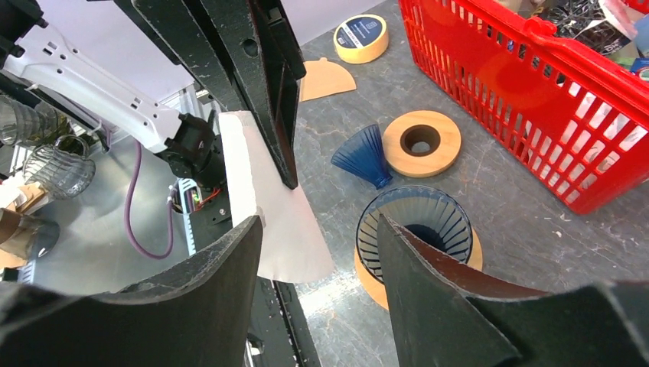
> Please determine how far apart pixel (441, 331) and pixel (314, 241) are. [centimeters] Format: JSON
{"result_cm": 14.7}
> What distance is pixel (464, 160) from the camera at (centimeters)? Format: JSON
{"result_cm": 50.6}
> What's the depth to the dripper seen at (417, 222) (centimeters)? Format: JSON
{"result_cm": 32.5}
